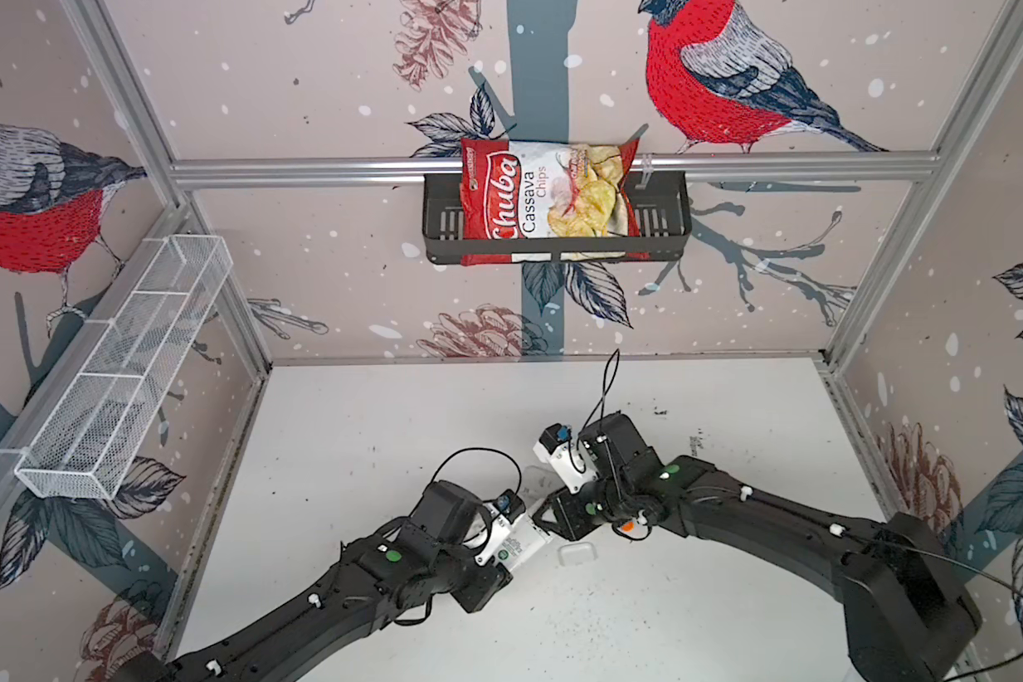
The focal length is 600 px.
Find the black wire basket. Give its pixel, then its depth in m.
(664, 213), 0.960 m
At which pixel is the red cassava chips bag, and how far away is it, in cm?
(513, 190), 88.5 cm
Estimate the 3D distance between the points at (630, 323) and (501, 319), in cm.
26.5
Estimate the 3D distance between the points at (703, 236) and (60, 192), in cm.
96.6
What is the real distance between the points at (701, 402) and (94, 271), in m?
1.029
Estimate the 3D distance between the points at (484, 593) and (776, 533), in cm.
35.3
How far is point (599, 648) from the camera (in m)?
0.863
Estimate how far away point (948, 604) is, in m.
0.485
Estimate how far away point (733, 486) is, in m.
0.612
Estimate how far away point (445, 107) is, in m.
0.911
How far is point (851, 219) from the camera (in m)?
1.039
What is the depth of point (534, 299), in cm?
118.6
